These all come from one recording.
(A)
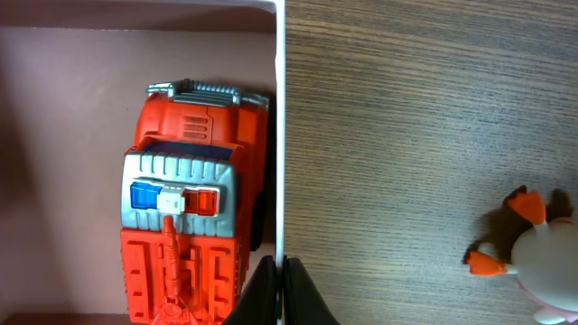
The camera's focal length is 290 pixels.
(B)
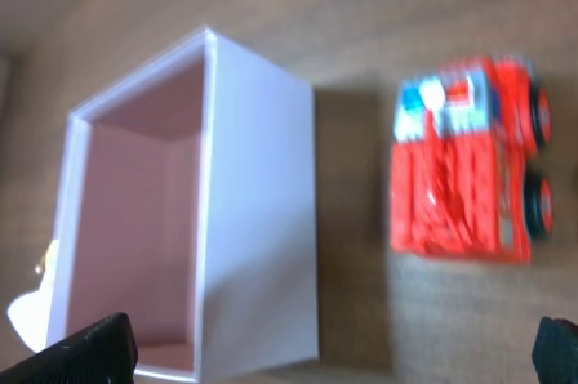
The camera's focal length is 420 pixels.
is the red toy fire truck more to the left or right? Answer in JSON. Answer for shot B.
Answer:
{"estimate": "right"}
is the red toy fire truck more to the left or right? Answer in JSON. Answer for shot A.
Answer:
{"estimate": "left"}
